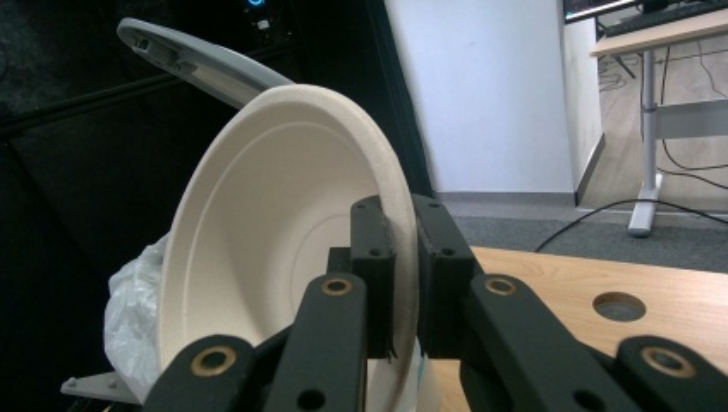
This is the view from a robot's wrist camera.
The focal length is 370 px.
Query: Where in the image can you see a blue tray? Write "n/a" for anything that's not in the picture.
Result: n/a
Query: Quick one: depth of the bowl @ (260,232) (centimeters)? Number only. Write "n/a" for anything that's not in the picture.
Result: 20.3
